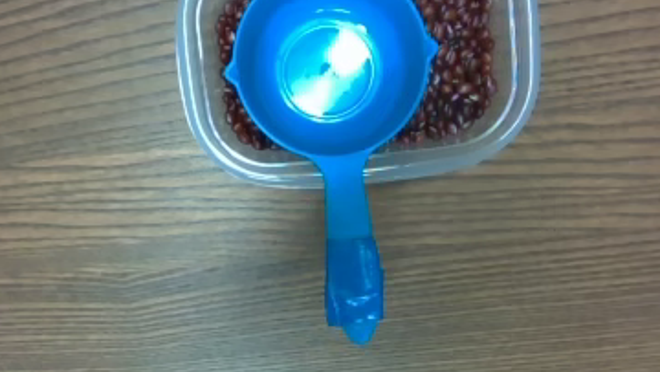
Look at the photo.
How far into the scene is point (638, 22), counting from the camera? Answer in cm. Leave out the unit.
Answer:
35
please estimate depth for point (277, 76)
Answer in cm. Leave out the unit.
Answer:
30
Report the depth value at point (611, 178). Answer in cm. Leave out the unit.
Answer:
35
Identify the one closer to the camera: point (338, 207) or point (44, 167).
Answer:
point (338, 207)
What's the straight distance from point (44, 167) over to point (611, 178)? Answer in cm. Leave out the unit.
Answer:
33
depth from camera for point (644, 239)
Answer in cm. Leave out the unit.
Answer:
36
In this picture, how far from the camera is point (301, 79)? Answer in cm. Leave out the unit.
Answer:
31
